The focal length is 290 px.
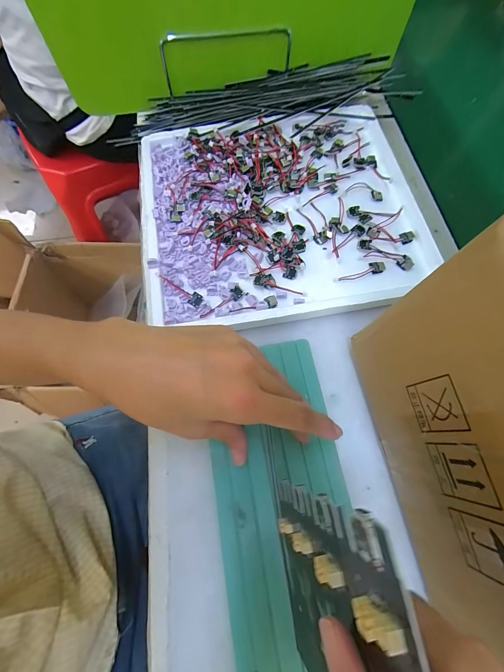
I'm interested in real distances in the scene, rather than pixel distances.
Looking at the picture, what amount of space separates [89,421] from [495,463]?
1.488 feet

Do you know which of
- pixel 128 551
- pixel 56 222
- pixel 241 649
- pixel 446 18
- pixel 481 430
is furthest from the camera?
pixel 56 222

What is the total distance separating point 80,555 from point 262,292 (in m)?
0.314

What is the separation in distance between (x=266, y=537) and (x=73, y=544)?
0.214m

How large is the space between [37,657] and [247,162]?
1.579ft

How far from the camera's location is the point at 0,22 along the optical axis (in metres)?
0.494

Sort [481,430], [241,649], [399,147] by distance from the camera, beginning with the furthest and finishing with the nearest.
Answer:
[399,147], [241,649], [481,430]

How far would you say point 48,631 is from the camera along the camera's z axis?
239 mm

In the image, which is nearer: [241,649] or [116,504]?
[241,649]

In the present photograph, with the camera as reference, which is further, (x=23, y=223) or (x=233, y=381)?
(x=23, y=223)

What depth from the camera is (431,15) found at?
0.563 meters

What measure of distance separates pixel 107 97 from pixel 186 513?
1.602 feet

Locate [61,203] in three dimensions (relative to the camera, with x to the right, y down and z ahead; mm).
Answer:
(-558, -389, 850)

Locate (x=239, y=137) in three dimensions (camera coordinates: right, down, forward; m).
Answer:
(-0.013, -0.221, 0.322)

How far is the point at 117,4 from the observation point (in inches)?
8.16

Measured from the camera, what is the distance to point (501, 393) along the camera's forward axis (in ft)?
0.395

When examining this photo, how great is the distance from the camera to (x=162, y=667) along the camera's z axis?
18.8cm

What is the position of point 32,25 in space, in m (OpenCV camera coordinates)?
(-0.366, -0.517, 0.483)

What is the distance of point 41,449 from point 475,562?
1.331 feet

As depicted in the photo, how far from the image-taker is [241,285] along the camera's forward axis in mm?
273

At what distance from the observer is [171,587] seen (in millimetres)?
202

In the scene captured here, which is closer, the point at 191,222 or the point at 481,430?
the point at 481,430

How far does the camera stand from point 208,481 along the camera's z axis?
0.228m
